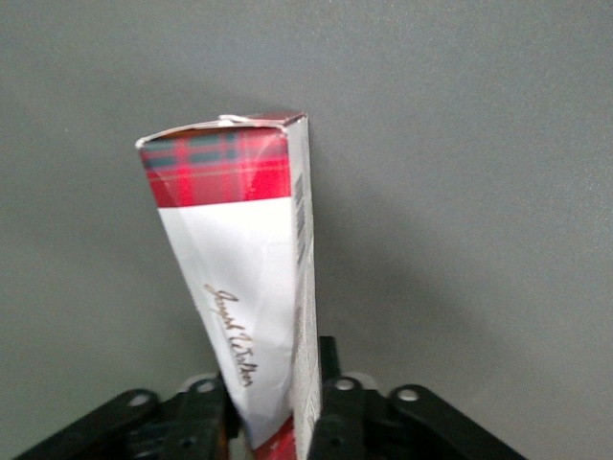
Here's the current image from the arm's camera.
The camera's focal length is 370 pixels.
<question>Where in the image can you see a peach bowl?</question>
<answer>I can't answer that: there isn't a peach bowl in the photo.</answer>
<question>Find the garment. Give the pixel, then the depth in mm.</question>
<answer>I can't see the garment here.</answer>
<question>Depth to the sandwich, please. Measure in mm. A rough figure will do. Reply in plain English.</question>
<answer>I can't find the sandwich in this picture.</answer>
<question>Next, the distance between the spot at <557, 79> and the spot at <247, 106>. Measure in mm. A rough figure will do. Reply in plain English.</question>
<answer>The segment joining the spot at <557, 79> and the spot at <247, 106> has a length of 144 mm.</answer>
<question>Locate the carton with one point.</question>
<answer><244, 287></answer>
